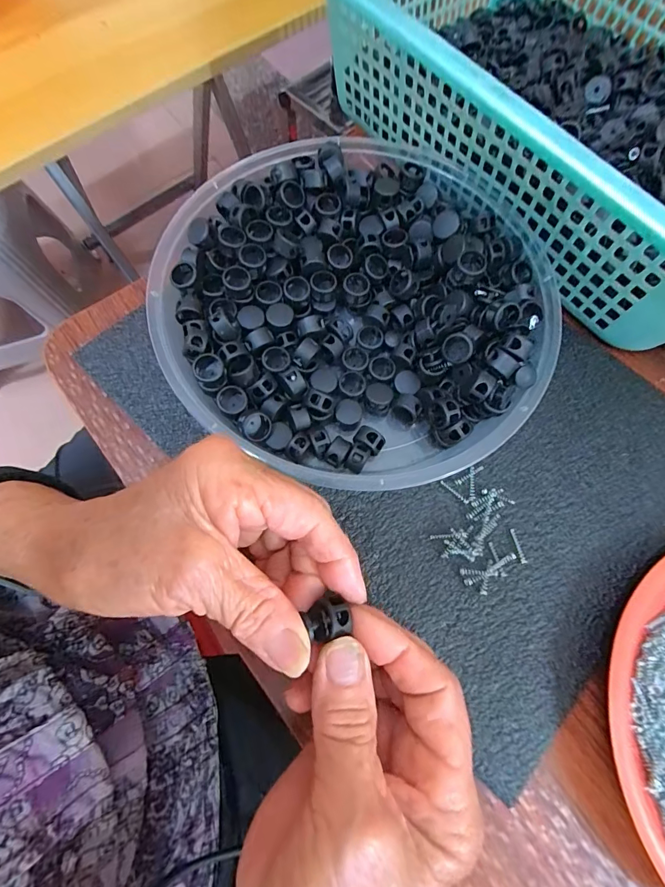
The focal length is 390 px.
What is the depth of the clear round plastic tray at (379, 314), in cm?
24.9
